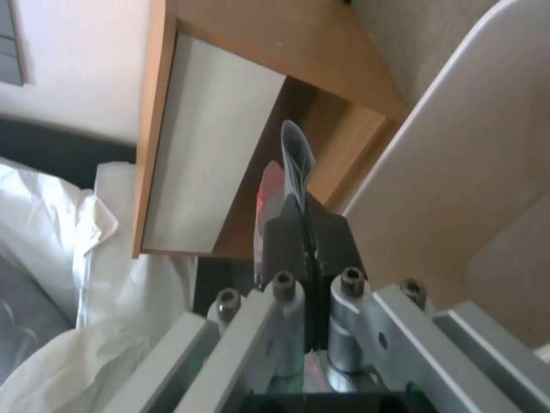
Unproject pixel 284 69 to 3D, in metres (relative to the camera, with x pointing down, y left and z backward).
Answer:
(-0.139, -0.012, -0.381)

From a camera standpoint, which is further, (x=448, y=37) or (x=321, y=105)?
(x=321, y=105)

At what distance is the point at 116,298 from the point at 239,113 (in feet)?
1.37

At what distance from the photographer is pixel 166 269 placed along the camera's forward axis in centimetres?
63.6

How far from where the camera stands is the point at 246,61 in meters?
0.36

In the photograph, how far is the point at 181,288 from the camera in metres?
0.63

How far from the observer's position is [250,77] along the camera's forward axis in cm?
37.4

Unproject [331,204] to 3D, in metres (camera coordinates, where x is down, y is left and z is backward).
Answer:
(-0.001, -0.127, -0.635)

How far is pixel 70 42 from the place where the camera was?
59.3cm

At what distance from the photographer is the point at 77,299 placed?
2.177ft

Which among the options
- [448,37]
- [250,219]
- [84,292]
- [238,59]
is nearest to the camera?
[238,59]

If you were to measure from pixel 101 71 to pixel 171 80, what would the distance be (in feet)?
1.39

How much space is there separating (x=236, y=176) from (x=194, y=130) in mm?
107

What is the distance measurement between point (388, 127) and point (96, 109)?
27.38 inches

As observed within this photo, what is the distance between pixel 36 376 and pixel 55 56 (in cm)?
49.6

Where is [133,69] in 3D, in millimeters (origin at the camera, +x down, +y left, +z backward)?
(-244, 340, -660)

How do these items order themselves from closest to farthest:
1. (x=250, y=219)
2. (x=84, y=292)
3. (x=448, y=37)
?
1. (x=448, y=37)
2. (x=84, y=292)
3. (x=250, y=219)

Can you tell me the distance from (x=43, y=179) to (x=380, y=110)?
0.74 meters

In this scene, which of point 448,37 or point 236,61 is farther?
point 448,37

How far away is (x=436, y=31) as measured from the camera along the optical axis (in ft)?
1.60

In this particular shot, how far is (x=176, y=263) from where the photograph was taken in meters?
0.65

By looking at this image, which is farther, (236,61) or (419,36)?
(419,36)

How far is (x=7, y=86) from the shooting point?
2.019 feet
